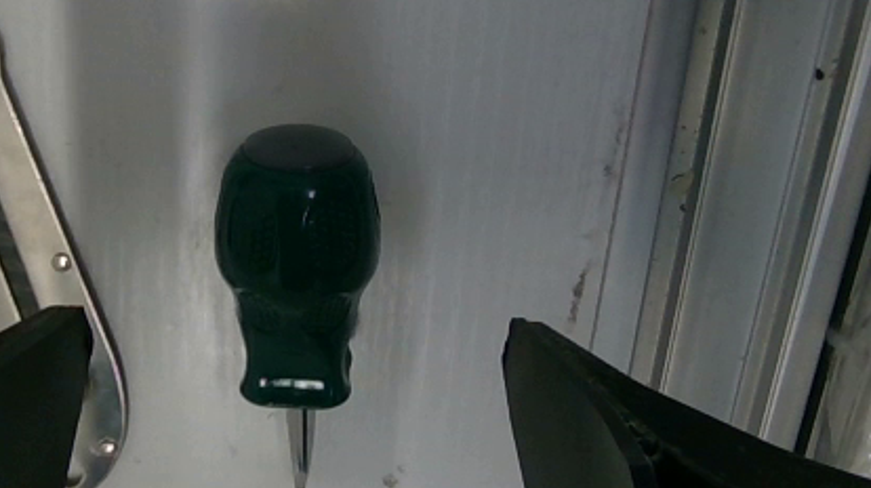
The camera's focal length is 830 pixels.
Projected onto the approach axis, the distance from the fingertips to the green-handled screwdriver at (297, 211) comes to 1 in.
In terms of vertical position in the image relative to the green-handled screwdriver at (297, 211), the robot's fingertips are further down.
